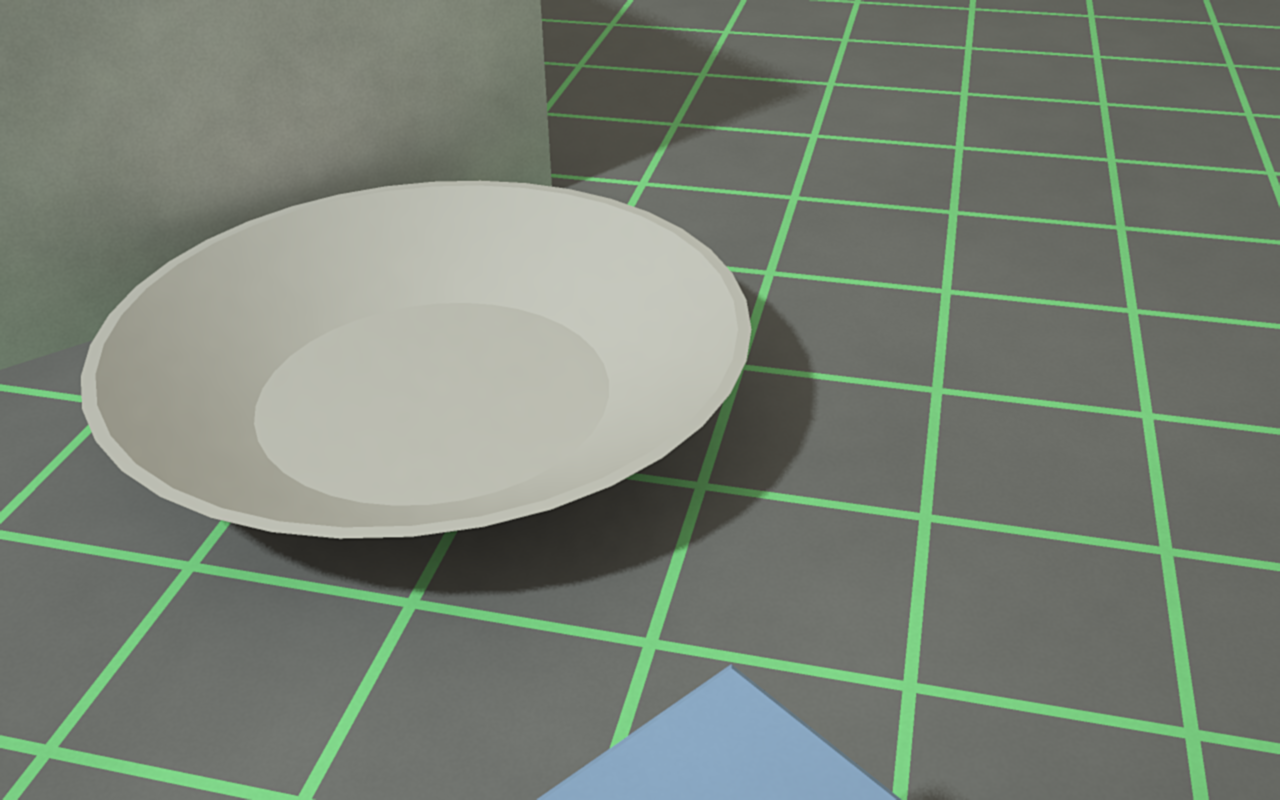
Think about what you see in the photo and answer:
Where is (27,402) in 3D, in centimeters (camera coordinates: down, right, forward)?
(0.1, -15.0, 30.9)

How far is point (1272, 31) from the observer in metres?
0.510

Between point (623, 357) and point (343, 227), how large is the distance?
0.090m

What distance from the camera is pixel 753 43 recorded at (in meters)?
0.508

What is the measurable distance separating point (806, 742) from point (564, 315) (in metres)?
0.188

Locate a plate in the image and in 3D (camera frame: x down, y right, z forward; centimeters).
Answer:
[415,359], at (-1.0, -5.6, 31.5)

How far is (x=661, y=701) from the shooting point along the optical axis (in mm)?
229

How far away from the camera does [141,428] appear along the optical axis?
0.877 ft

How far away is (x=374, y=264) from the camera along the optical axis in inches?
13.38

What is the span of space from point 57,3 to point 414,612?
6.49 inches

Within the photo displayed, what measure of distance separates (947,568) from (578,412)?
0.300 ft

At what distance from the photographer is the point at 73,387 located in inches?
12.38

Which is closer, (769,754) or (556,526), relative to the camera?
(769,754)

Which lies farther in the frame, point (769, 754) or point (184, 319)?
point (184, 319)

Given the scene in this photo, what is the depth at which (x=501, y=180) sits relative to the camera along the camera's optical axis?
386 millimetres

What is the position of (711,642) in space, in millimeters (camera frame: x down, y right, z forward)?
(46, 14, 240)

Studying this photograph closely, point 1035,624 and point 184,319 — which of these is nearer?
point 1035,624

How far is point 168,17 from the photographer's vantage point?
30.6 cm
